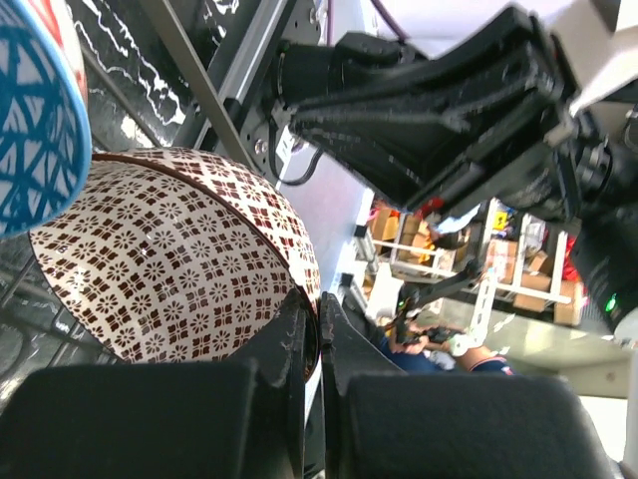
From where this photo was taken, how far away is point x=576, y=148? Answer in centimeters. 20.1 cm
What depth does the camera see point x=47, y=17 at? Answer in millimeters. 71 mm
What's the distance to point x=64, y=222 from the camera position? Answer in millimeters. 175 mm
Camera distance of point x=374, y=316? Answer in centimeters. 104.4 cm
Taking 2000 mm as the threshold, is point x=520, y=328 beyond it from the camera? Yes
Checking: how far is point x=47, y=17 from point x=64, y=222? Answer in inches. 5.0 in
